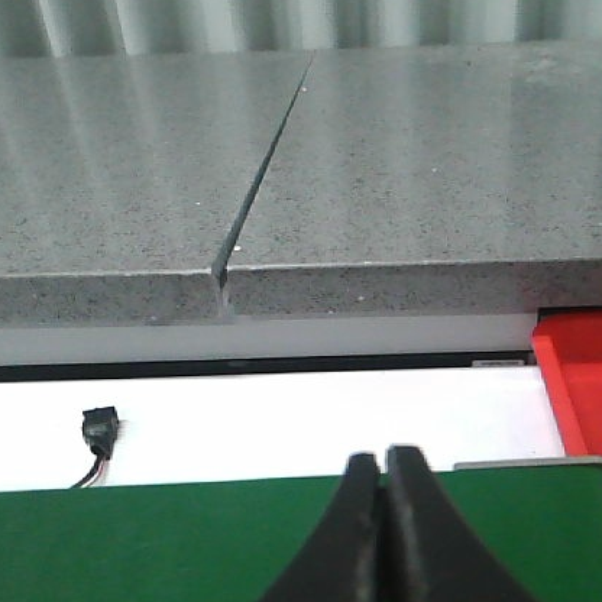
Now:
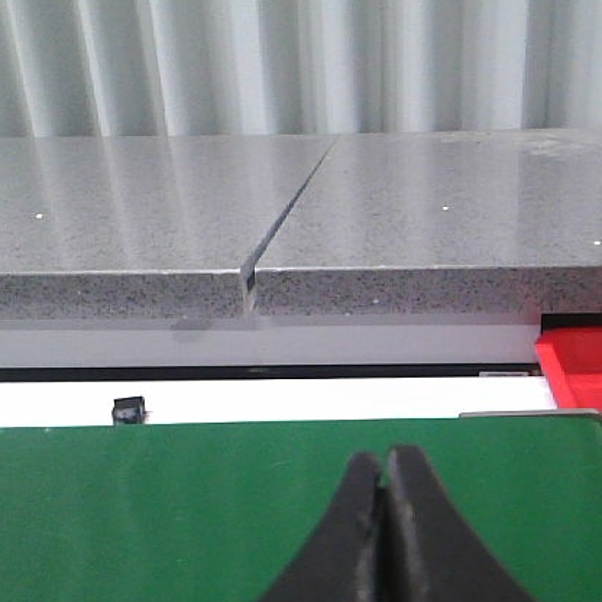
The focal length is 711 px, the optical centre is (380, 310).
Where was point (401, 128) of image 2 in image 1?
[384, 39]
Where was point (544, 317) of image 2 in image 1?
[543, 310]
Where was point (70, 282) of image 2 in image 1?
[23, 286]
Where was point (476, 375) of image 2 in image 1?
[469, 365]
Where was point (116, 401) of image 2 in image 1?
[86, 413]
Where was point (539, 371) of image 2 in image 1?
[535, 362]
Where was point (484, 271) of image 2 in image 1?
[478, 265]
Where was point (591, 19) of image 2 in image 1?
out of view
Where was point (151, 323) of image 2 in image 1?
[118, 321]
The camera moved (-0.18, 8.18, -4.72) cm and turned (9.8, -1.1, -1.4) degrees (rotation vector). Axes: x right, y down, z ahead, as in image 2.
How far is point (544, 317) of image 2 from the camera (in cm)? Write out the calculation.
Same point in image 1: (543, 310)
Lens distortion: small
Corrected for the turn = (543, 310) rotated by (-9.8, 1.1, 1.4) degrees = (559, 437)
Disparity in y = 437 - 317 = 120 px
Pixels from centre = 437 - 310 = 127 px
Depth = (focal length · move down - pixels from centre · move ahead) / disparity = (711 · 8.18 - 127 · (-4.72)) / 120 = (5815.98 - (-599.44)) / 120 = 6415.42 / 120 = 53.5 cm
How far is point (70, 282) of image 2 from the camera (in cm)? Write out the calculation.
Same point in image 1: (23, 286)
Lens distortion: small
Corrected for the turn = (23, 286) rotated by (-9.8, 1.1, 1.4) degrees = (36, 399)
Disparity in y = 399 - 282 = 117 px
Pixels from centre = 399 - 310 = 89 px
Depth = (focal length · move down - pixels from centre · move ahead) / disparity = (711 · 8.18 - 89 · (-4.72)) / 117 = (5815.98 - (-420.08)) / 117 = 6236.06 / 117 = 53.3 cm
